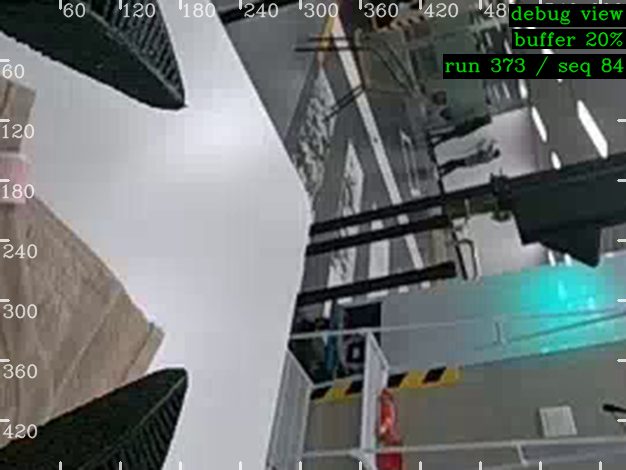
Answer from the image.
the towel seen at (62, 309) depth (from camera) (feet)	1
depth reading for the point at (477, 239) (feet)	27
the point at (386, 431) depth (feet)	6
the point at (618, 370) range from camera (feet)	6
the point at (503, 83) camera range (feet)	19
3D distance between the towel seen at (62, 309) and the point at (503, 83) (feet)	20
